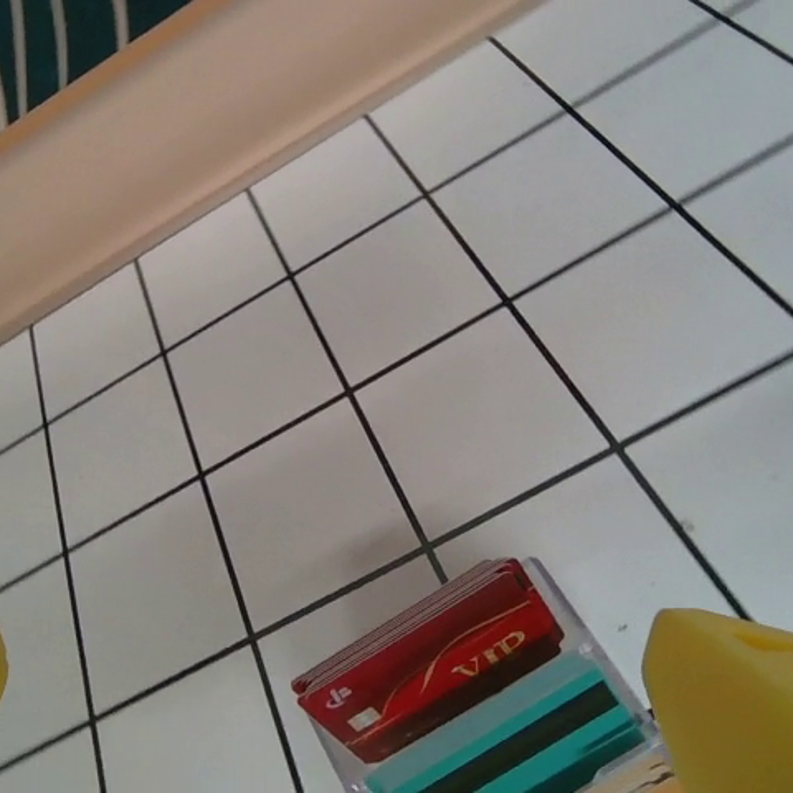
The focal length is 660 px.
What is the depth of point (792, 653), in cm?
7.5
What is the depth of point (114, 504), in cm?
39.7
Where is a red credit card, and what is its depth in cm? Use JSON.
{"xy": [473, 636], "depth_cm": 23.1}
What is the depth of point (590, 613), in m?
0.274
